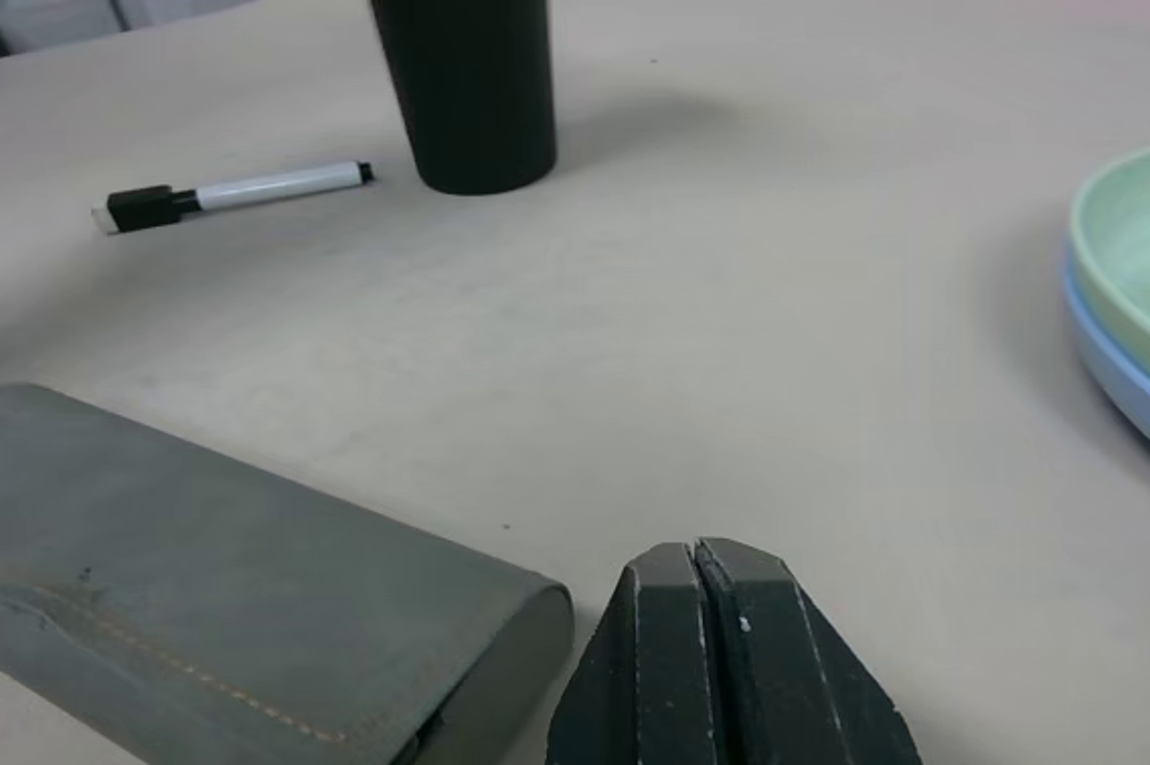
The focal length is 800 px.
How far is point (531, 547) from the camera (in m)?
0.162
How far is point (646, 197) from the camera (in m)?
0.276
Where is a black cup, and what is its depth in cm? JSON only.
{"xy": [468, 59], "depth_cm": 26.1}
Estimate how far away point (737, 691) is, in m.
0.068
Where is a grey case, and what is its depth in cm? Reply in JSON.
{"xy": [310, 658], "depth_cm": 11.3}
